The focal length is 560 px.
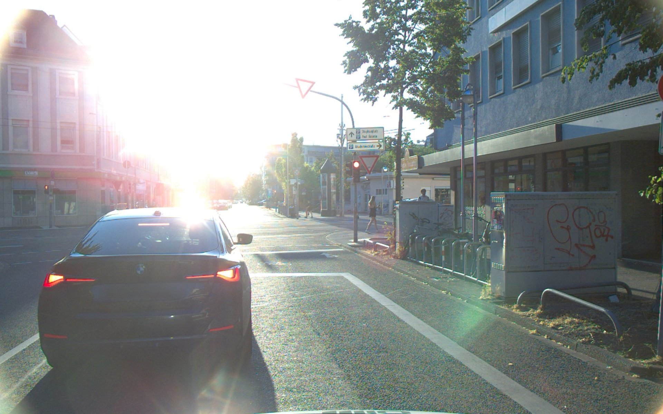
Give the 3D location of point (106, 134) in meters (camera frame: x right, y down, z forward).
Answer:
(-18.13, -5.18, 43.78)

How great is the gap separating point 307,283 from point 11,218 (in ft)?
112

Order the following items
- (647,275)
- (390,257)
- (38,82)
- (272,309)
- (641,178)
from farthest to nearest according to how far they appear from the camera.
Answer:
1. (38,82)
2. (390,257)
3. (641,178)
4. (647,275)
5. (272,309)

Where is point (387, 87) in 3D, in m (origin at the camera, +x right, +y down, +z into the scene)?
(1.41, -3.08, 15.51)

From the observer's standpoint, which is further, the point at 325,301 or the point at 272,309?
the point at 325,301

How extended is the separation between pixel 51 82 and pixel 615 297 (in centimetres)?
4003

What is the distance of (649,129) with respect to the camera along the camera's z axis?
37.2ft

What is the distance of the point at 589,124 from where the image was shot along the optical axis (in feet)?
40.1

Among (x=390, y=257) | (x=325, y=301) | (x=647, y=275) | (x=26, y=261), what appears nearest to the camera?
(x=325, y=301)

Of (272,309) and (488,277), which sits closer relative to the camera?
(272,309)

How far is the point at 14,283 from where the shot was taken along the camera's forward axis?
11.6 metres

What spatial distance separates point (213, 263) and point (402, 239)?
1102 cm

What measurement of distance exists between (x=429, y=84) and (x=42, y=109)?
3224 centimetres

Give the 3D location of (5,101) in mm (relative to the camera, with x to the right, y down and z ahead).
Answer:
(-22329, -6529, 37550)

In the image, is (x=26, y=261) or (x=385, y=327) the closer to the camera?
(x=385, y=327)

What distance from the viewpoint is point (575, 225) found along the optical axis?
355 inches

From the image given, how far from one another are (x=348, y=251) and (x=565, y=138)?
7.83 metres

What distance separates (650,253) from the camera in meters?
13.6

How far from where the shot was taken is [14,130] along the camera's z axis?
125 feet

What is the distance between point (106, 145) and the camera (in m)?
44.0

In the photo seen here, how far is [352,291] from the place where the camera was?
1007 centimetres

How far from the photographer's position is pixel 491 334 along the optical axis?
22.2ft

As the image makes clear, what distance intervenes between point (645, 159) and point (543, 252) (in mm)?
6455
